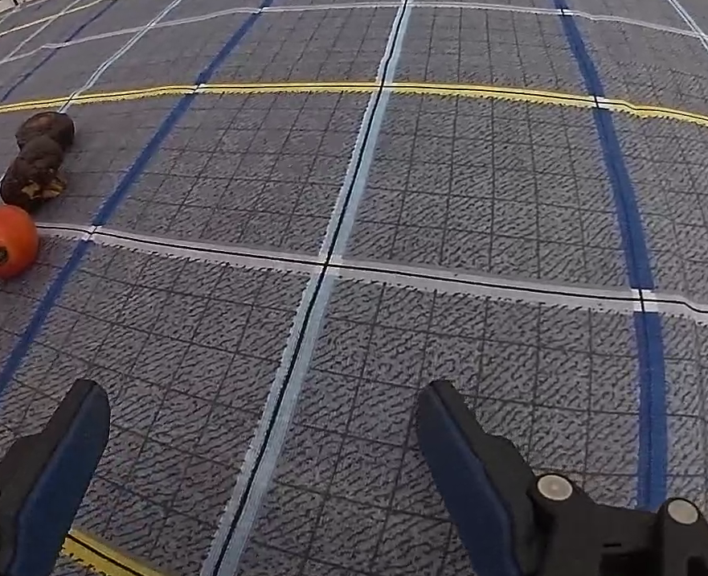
Calculate the distance from the spot at (x=390, y=160) to the spot at (x=603, y=175). Use inches. Answer: The estimated distance from the spot at (x=603, y=175) to the spot at (x=390, y=160) is 3.4 in.
What's the distance from my viewpoint to the spot at (x=565, y=113), in inches? Answer: The spot at (x=565, y=113) sits 7.8 in from the camera.
Need the farther of the spot at (x=665, y=442) and the spot at (x=603, y=175) from the camera. Answer: Of the spot at (x=665, y=442) and the spot at (x=603, y=175), the more remote from the camera is the spot at (x=603, y=175).
So is the spot at (x=217, y=419) further from the camera than 8 in, would you say? Answer: No.
